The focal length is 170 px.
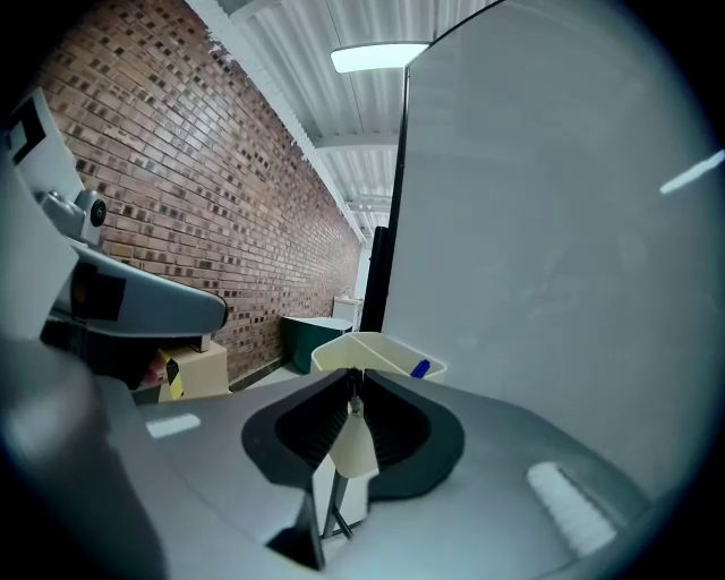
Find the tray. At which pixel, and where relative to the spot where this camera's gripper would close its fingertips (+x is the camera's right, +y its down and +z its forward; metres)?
(368, 357), offset (0.015, 0.023, 0.072)

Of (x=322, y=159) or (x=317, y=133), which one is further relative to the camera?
(x=322, y=159)

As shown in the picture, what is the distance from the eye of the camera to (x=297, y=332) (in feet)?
5.553

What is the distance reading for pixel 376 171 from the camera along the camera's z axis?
2.476 m

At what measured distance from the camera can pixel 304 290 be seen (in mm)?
2201

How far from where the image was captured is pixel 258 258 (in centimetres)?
134.9

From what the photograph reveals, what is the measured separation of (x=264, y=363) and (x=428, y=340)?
187.1 centimetres

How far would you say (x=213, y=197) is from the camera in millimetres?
816

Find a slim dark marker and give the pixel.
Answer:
(354, 398)

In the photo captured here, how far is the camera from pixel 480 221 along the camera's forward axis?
0.140m

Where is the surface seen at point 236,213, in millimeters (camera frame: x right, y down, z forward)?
(-911, -540, 1024)

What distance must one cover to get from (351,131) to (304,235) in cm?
146.5

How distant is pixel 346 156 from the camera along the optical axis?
218.5cm

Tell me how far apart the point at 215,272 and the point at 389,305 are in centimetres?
125.8

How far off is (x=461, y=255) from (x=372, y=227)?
4.476 m

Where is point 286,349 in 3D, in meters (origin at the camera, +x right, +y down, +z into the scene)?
(-0.916, 0.748, 1.911)

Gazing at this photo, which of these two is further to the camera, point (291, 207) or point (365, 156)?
point (365, 156)

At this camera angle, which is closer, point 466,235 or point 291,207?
point 466,235

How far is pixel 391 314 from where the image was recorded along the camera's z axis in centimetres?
23.5
